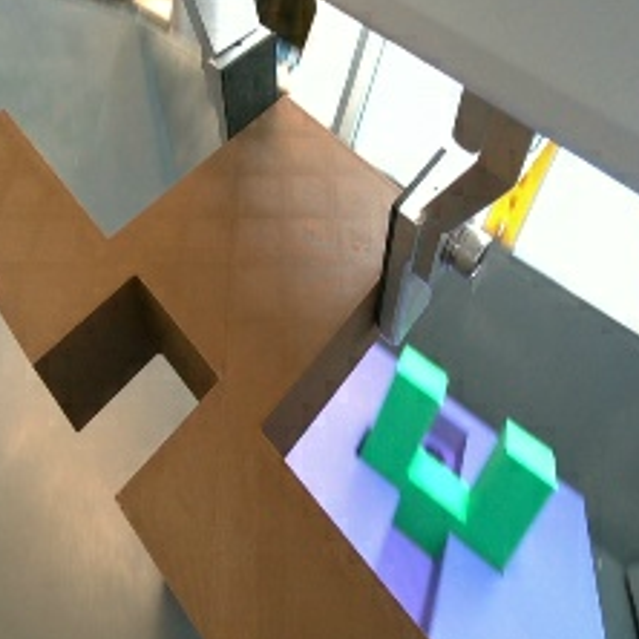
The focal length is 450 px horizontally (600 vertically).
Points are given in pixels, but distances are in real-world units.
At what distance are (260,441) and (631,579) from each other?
18.00 inches

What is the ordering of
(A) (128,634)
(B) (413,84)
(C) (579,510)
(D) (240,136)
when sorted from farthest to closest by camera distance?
(B) (413,84) > (C) (579,510) > (A) (128,634) > (D) (240,136)

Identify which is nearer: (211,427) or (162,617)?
(211,427)

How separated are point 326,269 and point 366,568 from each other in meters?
0.06

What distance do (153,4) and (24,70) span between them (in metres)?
2.19

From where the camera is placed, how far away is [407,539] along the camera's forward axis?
292mm

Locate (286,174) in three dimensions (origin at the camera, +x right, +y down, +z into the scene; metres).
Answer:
(-0.011, -0.035, 0.145)

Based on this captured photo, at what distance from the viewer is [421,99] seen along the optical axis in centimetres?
54.6

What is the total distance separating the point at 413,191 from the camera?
113mm

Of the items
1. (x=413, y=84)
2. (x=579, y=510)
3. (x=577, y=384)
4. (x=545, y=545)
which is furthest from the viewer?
(x=413, y=84)

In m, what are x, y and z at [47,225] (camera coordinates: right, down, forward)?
(-0.078, -0.020, 0.125)

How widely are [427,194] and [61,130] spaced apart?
0.43 meters

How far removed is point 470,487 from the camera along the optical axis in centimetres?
30.2

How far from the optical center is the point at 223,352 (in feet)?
0.37

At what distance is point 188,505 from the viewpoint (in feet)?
0.31

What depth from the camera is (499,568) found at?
274mm

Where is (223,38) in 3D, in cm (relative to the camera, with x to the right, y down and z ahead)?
(-2.9, -6.4, 13.6)

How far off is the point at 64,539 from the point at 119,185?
316 mm

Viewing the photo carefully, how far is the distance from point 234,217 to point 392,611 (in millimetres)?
90

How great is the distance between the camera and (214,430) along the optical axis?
10.4 centimetres

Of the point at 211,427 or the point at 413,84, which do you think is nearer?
the point at 211,427

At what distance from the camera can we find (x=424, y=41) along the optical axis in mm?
76

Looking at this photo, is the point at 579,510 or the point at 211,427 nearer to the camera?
the point at 211,427
